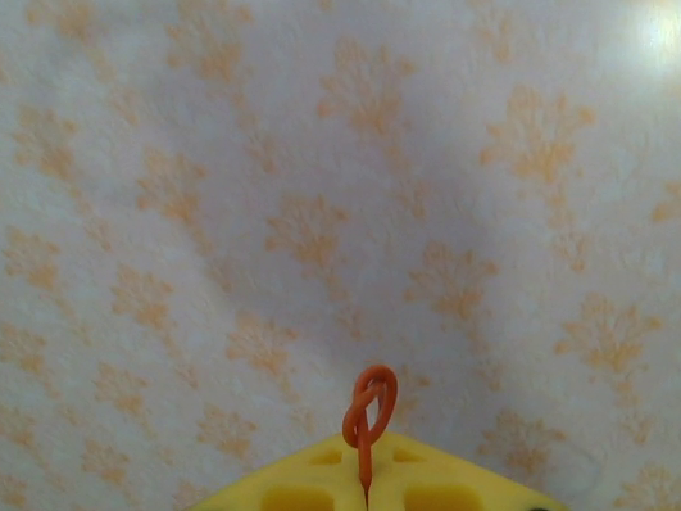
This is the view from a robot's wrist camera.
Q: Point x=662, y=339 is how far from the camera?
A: 0.272 m
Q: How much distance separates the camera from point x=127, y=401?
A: 0.414 m
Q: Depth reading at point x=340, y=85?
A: 0.274 m
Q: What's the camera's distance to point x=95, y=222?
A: 0.357 m
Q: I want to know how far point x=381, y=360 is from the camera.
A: 0.330 m
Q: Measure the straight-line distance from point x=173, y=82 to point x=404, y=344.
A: 0.212 m
